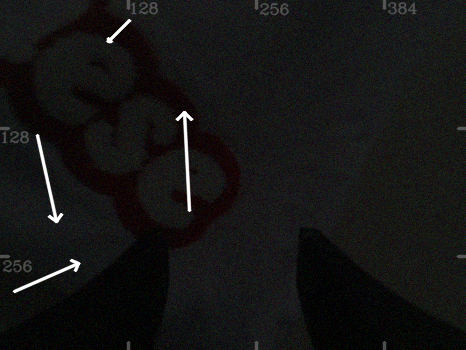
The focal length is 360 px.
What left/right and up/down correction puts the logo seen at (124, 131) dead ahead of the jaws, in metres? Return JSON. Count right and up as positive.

{"right_m": -0.055, "up_m": 0.022}

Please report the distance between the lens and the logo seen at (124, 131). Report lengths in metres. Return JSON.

{"estimate_m": 0.180}

